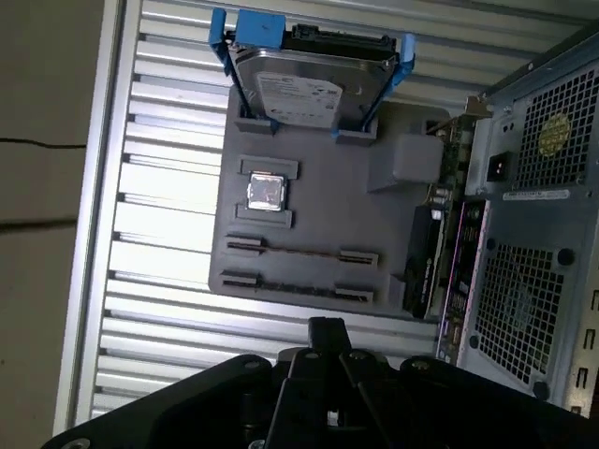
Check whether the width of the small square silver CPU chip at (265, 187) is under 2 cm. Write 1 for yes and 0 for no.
0
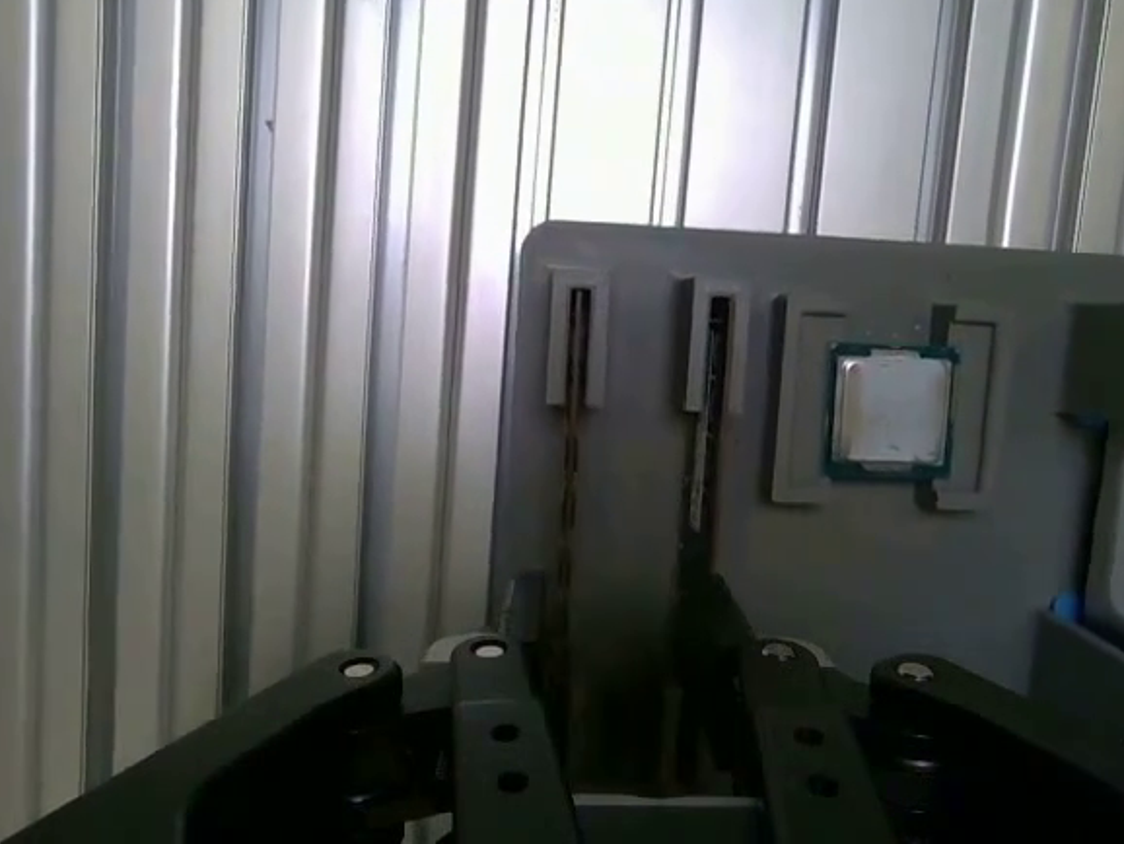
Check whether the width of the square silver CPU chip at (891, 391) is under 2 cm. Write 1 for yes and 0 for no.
0
